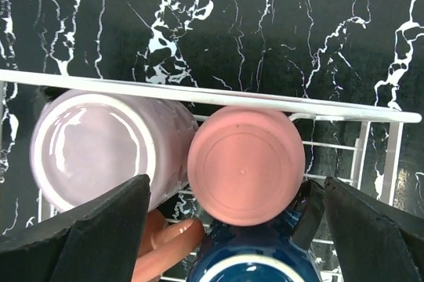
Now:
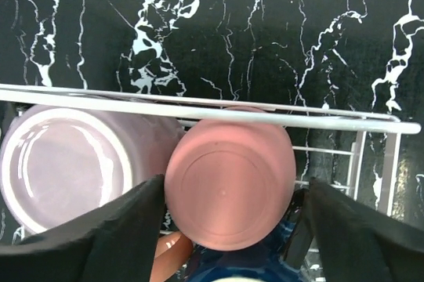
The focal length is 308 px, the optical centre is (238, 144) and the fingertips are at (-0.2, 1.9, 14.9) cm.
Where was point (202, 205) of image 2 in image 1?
[222, 183]
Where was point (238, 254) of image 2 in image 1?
[251, 234]
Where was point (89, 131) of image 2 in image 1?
[117, 116]
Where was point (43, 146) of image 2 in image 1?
[74, 128]
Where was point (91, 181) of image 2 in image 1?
[116, 163]
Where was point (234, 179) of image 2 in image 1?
[253, 158]
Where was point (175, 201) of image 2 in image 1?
[198, 178]
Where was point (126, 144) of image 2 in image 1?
[151, 128]
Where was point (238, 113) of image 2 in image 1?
[257, 100]
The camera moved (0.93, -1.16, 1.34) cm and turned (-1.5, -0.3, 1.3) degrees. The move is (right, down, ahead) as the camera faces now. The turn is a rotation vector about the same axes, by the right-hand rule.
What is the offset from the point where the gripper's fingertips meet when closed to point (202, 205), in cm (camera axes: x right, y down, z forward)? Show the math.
In image 1: (222, 183)
Lens distortion: small
With the camera's turn undone = (222, 183) rotated by (1.5, 0.3, -1.3) degrees = (224, 175)
Shift in y = 175 - 205 = -30 px
Pixels from centre = 175 - 144 = 31 px
Depth = (focal length × move down - pixels from centre × move ahead) / shift = (308 × (-1.16) - 31 × 1.34) / (-30) = (-357.28 - 41.54) / (-30) = -398.82 / (-30) = 13.3 cm
Right of the camera = (x - centre x) × depth / focal length = (202 - 238) × 13.3 / 308 = -1.6 cm
Down from the camera = (y - centre y) × depth / focal length = (205 - 144) × 13.3 / 308 = 2.6 cm
From the fingertips = (right, down, depth) - fingertips = (-1.6, 2.6, 13.3) - (-0.2, 1.9, 14.9) = (-1.4, 0.7, -1.6) cm
Between the fingers? yes
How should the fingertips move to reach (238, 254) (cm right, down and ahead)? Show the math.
In image 1: (251, 234)
Lens distortion: small
With the camera's turn undone = (251, 234) rotated by (1.5, 0.3, -1.3) degrees = (254, 225)
Shift in y = 225 - 254 = -29 px
Pixels from centre = 225 - 144 = 81 px
Depth = (focal length × move down - pixels from centre × move ahead) / shift = (308 × (-1.16) - 81 × 1.34) / (-29) = (-357.28 - 108.54) / (-29) = -465.82 / (-29) = 16.1 cm
Right of the camera = (x - centre x) × depth / focal length = (238 - 238) × 16.1 / 308 = 0.0 cm
Down from the camera = (y - centre y) × depth / focal length = (254 - 144) × 16.1 / 308 = 5.8 cm
From the fingertips = (right, down, depth) - fingertips = (0.0, 5.8, 16.1) - (-0.2, 1.9, 14.9) = (0.2, 3.9, 1.2) cm
Between the fingers? no
